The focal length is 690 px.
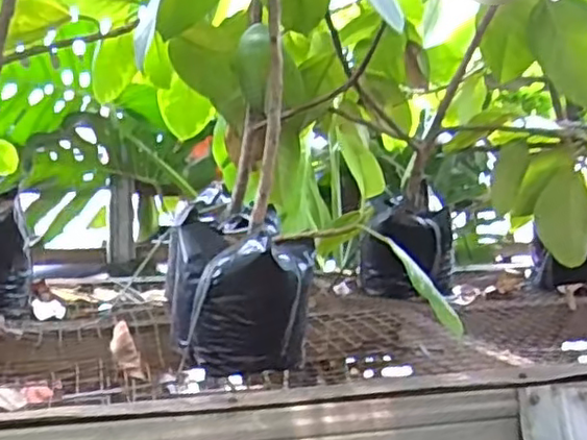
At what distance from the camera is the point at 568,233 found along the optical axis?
1182 mm

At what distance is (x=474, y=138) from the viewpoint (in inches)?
46.90

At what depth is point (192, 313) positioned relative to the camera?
748 mm

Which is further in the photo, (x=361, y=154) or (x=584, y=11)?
(x=584, y=11)

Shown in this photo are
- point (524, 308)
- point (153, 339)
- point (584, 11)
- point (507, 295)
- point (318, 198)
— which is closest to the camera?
point (153, 339)

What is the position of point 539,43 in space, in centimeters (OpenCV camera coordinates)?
(38.4, -27.6, 109.1)

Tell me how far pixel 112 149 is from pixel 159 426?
1.24 meters

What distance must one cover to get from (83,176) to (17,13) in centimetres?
99.6

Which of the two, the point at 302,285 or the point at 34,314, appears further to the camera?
the point at 34,314

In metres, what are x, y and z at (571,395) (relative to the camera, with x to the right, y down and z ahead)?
(0.279, 0.176, 0.702)

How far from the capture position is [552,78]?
113.5 centimetres

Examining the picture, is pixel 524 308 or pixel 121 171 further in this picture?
pixel 121 171

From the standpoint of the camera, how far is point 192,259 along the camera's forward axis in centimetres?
75.4

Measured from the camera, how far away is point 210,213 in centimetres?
114.8

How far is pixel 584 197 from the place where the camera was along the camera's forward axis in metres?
1.18

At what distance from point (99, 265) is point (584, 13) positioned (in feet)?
4.25

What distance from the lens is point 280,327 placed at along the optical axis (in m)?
0.75

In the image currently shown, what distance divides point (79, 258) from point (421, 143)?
102.9 centimetres

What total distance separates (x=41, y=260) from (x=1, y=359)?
938 mm

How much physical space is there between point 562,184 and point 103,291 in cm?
84.1

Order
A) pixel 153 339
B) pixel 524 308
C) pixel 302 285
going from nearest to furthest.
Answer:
1. pixel 302 285
2. pixel 153 339
3. pixel 524 308

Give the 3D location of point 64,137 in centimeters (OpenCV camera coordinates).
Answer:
(-56.8, -20.5, 168.1)

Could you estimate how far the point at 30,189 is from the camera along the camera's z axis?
1686 mm
